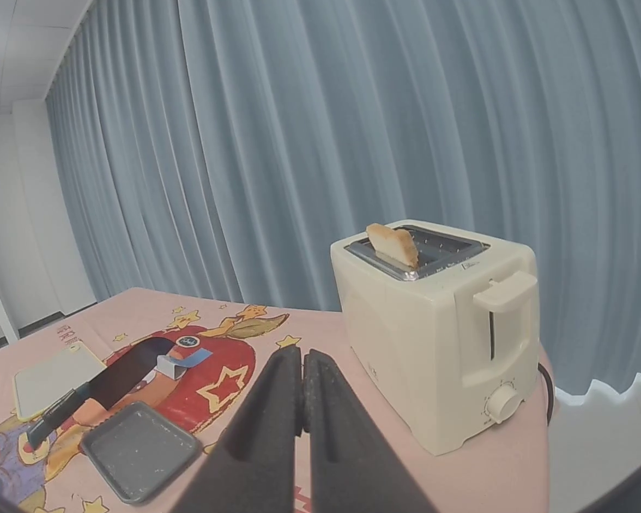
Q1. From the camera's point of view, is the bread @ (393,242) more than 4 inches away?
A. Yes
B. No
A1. A.

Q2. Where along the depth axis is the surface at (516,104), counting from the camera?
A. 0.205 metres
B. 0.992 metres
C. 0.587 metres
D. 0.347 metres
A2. C.

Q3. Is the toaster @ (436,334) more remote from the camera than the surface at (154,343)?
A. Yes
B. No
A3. B.

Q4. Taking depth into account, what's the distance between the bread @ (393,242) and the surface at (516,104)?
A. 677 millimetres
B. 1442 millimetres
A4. A.

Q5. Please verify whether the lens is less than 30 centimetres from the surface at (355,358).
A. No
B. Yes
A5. A.

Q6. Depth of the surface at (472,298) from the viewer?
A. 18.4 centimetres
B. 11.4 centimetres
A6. A.

